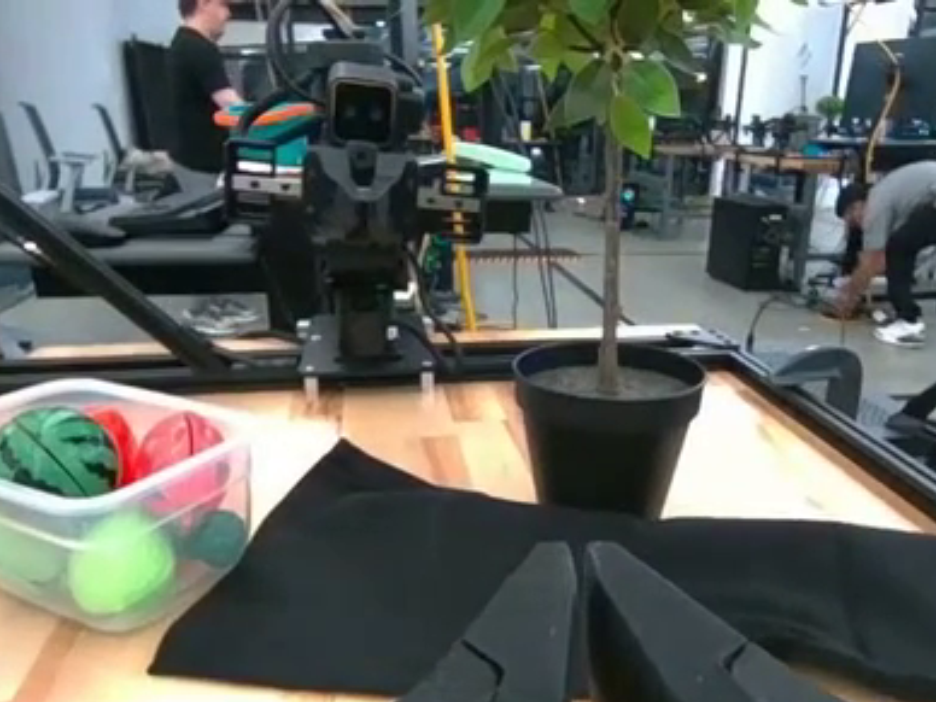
the tupperware near (73, 512) along-axis distance ahead of gripper	223 mm
the tupperware near (73, 512) horizontal side vs hand	left
